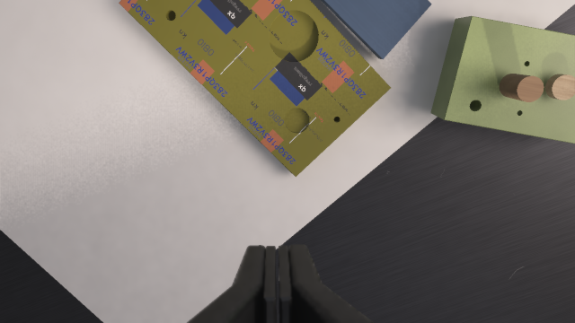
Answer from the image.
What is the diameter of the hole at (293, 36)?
approx. 4.3 cm

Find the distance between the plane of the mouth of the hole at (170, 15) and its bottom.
approx. 0.8 cm

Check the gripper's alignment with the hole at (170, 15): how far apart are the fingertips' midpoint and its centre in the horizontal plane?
approx. 12.9 cm

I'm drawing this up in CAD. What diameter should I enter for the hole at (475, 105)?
approx. 1.0 cm

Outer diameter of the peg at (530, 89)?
approx. 1.9 cm

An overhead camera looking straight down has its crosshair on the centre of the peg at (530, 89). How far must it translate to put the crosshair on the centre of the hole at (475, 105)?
approx. 3.1 cm

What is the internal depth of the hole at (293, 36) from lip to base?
approx. 0.6 cm

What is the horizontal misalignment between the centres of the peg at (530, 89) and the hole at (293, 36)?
approx. 18.0 cm

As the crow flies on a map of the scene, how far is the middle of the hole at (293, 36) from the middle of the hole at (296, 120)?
approx. 7.2 cm

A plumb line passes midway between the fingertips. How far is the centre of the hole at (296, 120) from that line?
approx. 1.3 cm

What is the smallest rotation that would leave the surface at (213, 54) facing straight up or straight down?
approx. 0°

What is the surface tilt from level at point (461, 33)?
approx. 90°

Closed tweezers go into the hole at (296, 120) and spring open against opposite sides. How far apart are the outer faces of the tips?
approx. 2.3 cm

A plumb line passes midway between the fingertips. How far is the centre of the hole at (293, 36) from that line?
approx. 5.9 cm

